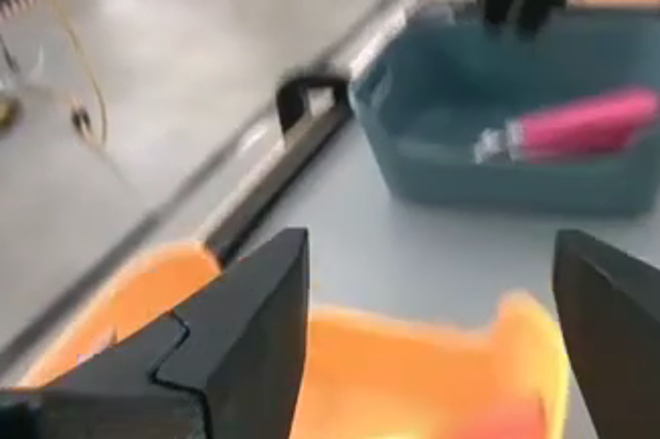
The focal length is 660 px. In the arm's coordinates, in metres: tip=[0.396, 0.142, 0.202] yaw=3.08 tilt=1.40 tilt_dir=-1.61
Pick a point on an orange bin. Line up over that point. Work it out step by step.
Orange bin: pixel (405, 379)
Spot straight below the gripper: below the picture
Offset right in the picture ≈ -0.020 m
Offset up in the picture ≈ 0.120 m
Picture right, in the arm's axes = (cos(yaw), sin(yaw)) = (cos(3.08), sin(3.08)) = (-0.998, 0.062)
Picture up, in the arm's axes = (-sin(yaw), cos(yaw)) = (-0.062, -0.998)
Move = offset right × picture right + offset up × picture up = -0.020 × (-0.998, 0.062) + 0.120 × (-0.062, -0.998) = (0.013, -0.121) m
New position = tip + move = (0.396, 0.142) + (0.013, -0.121) = (0.409, 0.021) m
Distance to move = √(0.013² + (-0.121)²) = 0.122 m
Lined up to begin with (within 0.02 m)? 0.122 ≥ 0.02, so no
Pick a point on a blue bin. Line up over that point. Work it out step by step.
Blue bin: pixel (452, 81)
Spot straight below the gripper: below the picture
Offset right in the picture ≈ 0.030 m
Offset up in the picture ≈ 0.382 m
Picture right, in the arm's axes = (cos(yaw), sin(yaw)) = (cos(3.08), sin(3.08)) = (-0.998, 0.062)
Picture up, in the arm's axes = (-sin(yaw), cos(yaw)) = (-0.062, -0.998)
Move = offset right × picture right + offset up × picture up = 0.030 × (-0.998, 0.062) + 0.382 × (-0.062, -0.998) = (-0.054, -0.379) m
New position = tip + move = (0.396, 0.142) + (-0.054, -0.379) = (0.342, -0.237) m
Distance to move = √((-0.054)² + (-0.379)²) = 0.383 m
Lined up to begin with (within 0.02 m)? 0.383 ≥ 0.02, so no
